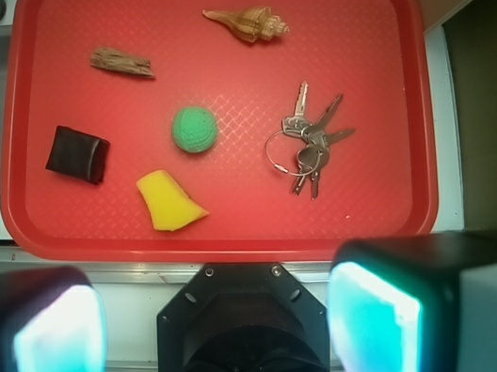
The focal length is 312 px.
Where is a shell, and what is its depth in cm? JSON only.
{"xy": [252, 24], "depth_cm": 28.8}
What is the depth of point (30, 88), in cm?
29.4
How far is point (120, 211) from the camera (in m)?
0.284
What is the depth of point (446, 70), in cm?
30.1
